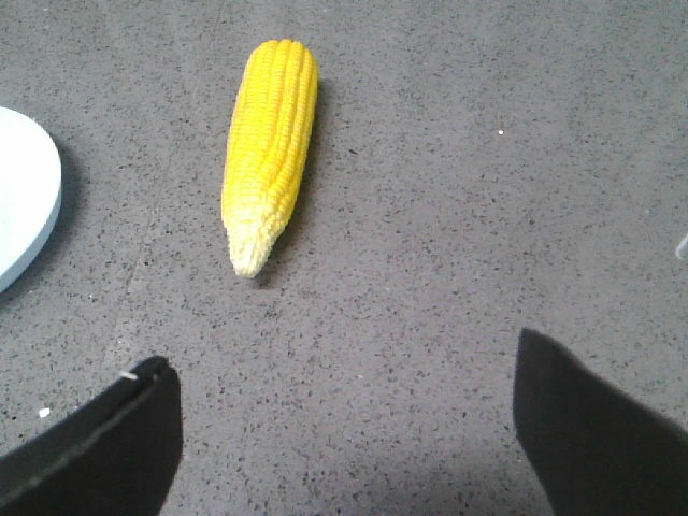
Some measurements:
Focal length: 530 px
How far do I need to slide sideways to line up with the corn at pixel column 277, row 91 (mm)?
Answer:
44 mm left
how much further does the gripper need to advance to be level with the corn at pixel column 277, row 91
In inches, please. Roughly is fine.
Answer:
10 in
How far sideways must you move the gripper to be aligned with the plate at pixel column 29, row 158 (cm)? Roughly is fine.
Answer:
21 cm left
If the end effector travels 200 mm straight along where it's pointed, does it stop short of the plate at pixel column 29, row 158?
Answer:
Yes
